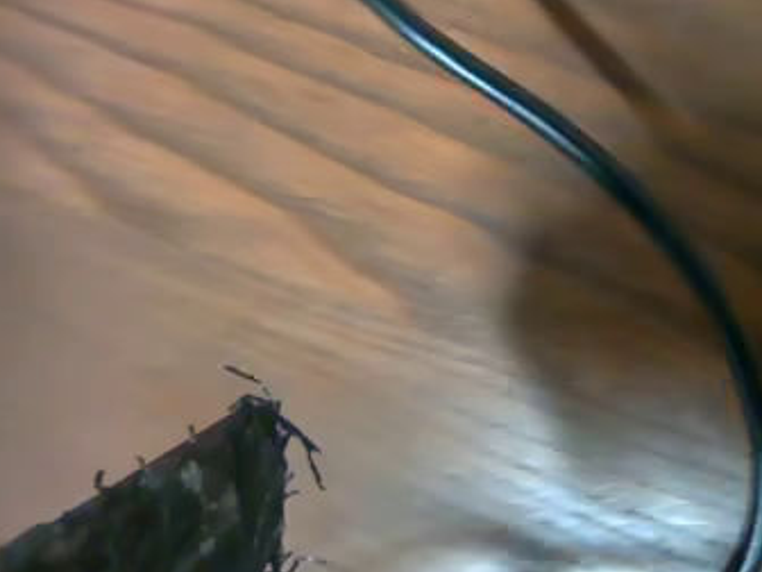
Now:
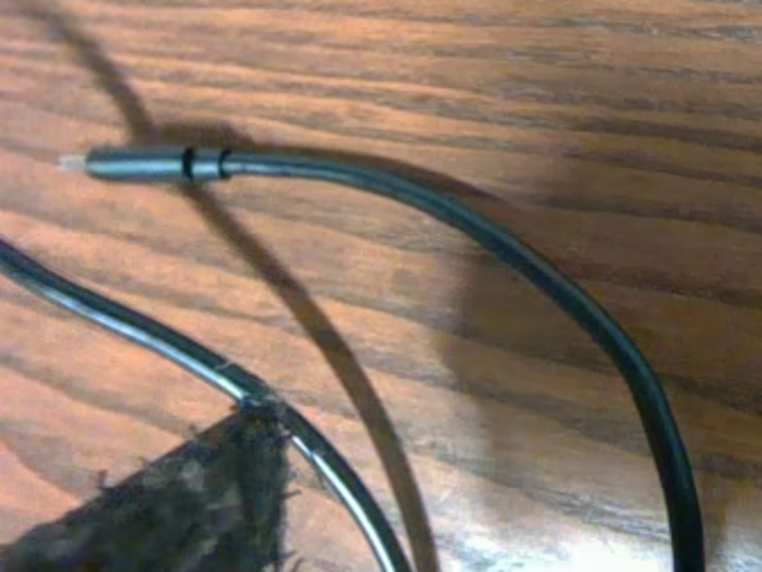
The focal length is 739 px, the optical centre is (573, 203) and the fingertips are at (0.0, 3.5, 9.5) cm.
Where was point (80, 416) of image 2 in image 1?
[388, 205]
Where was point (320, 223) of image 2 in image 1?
[686, 30]
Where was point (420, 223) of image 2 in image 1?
out of view
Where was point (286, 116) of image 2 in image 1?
out of view
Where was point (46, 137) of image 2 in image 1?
out of view
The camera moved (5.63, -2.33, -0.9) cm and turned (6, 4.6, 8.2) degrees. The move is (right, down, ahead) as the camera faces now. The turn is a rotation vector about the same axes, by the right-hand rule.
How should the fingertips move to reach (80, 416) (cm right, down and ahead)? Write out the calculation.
Match in image 1: (388, 205)
Lens distortion: small
With the camera's turn undone = (388, 205) rotated by (-6, -4.6, -8.2) degrees = (330, 315)
Parallax in x = 330 − 80 = 250 px
Pixels from centre = 330 − 573 = -243 px
Depth = (focal length × move right − pixels from centre × move ahead) ÷ parallax = (739 × 5.63 − (-243) × (-0.9)) ÷ 250 = (4160.57 − 218.7) ÷ 250 = 3941.87 ÷ 250 = 15.8 cm
Right of the camera ≈ -10.7 cm
Down from the camera ≈ 4.6 cm
From the fingertips = (right, down, depth) − fingertips = (-10.7, 4.6, 15.8) − (0.0, 3.5, 9.5) = (-10.7, 1.1, 6.3) cm
If I closed now, would that point be between the fingertips? no
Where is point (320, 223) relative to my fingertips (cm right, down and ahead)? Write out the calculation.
Match in image 1: (686, 30)
Lens distortion: small
With the camera's turn undone = (686, 30) rotated by (-6, -4.6, -8.2) degrees = (605, 101)
Parallax in x = 605 − 320 = 285 px
Pixels from centre = 605 − 573 = 32 px
Depth = (focal length × move right − pixels from centre × move ahead) ÷ parallax = (739 × 5.63 − 32 × (-0.9)) ÷ 285 = (4160.57 − (-28.8)) ÷ 285 = 4189.37 ÷ 285 = 14.7 cm
Right of the camera = (x − centre x) × depth ÷ focal length = (320 − 573) × 14.7 ÷ 739 = -5.0 cm
Down from the camera = (y − centre y) × depth ÷ focal length = (223 − 203) × 14.7 ÷ 739 = 0.4 cm
From the fingertips = (right, down, depth) − fingertips = (-5.0, 0.4, 14.7) − (0.0, 3.5, 9.5) = (-5.0, -3.1, 5.2) cm
If I closed now, would that point be between the fingertips? no
